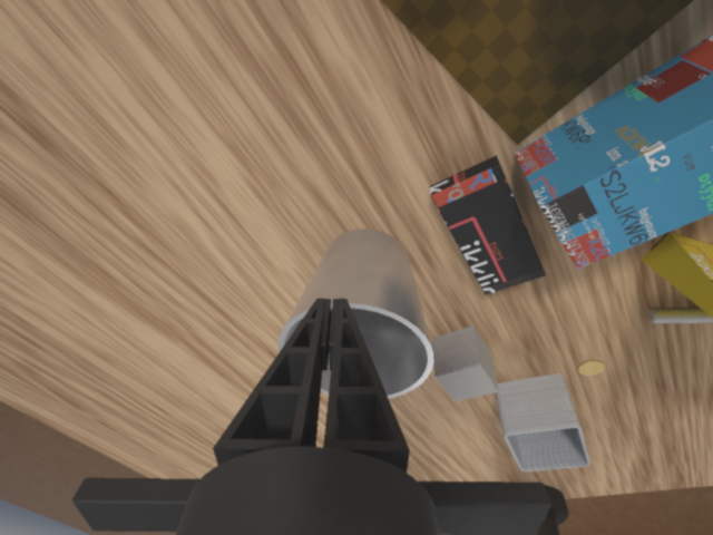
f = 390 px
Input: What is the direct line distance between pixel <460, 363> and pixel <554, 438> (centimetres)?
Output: Roughly 15.1 cm.
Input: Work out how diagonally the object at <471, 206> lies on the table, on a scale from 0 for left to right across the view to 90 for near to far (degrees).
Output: Roughly 58°.
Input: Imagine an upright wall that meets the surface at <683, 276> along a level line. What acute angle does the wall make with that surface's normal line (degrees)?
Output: Roughly 90°.
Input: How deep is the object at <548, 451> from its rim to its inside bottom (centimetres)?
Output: Roughly 4.3 cm.
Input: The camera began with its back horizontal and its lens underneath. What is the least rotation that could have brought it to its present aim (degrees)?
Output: Roughly 41°.
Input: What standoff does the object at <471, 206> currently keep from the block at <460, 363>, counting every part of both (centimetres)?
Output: Roughly 4.2 cm.
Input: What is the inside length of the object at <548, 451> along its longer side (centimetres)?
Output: Roughly 6.4 cm.
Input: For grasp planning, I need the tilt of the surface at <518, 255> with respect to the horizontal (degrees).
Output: Roughly 0°.
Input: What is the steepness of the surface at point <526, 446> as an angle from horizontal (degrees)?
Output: Roughly 89°.
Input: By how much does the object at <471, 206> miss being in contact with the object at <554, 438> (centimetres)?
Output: Roughly 11.8 cm.
